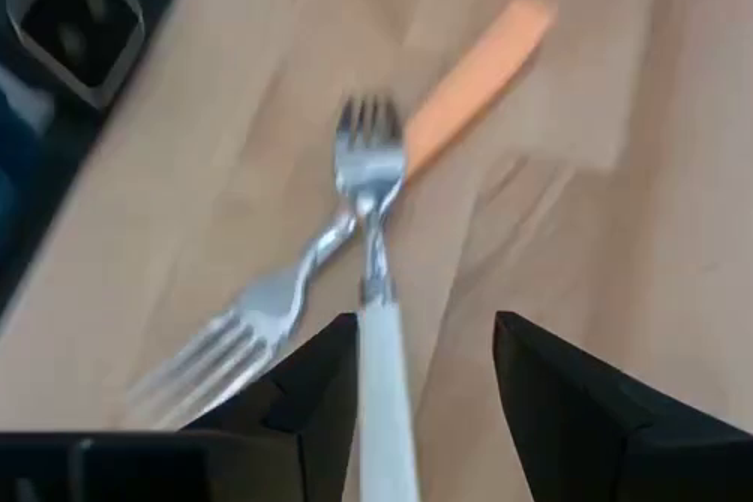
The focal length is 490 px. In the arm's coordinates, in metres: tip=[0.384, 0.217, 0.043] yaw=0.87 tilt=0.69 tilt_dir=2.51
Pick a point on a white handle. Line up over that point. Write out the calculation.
White handle: at (387, 459)
Where the gripper would land: (427, 355)
Error right in the image ≈ -0.012 m
Error up in the image ≈ -0.031 m
Image right, in the arm's axes = (cos(yaw), sin(yaw)) = (cos(0.87), sin(0.87)) = (0.645, 0.764)
Image up, in the arm's axes = (-sin(yaw), cos(yaw)) = (-0.764, 0.645)
Move = error right × image right + error up × image up = -0.012 × (0.645, 0.764) + (-0.031) × (-0.764, 0.645) = (0.016, -0.029) m
Goal = tip + move = (0.384, 0.217) + (0.016, -0.029) = (0.400, 0.188) m
Distance to move = √(0.016² + (-0.029)²) = 0.033 m
Already lined up (within 0.02 m)? 0.033 ≥ 0.02, so no
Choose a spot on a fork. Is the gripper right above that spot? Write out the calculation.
Fork: at (368, 146)
Where the gripper would land: (427, 355)
Error right in the image ≈ -0.019 m
Error up in the image ≈ 0.069 m
Image right, in the arm's axes = (cos(yaw), sin(yaw)) = (cos(0.87), sin(0.87)) = (0.645, 0.764)
Image up, in the arm's axes = (-sin(yaw), cos(yaw)) = (-0.764, 0.645)
Move = error right × image right + error up × image up = -0.019 × (0.645, 0.764) + 0.069 × (-0.764, 0.645) = (-0.065, 0.030) m
Goal = tip + move = (0.384, 0.217) + (-0.065, 0.030) = (0.319, 0.247) m
Distance to move = √((-0.065)² + 0.030²) = 0.072 m
Lined up (within 0.02 m)? 0.072 ≥ 0.02, so no
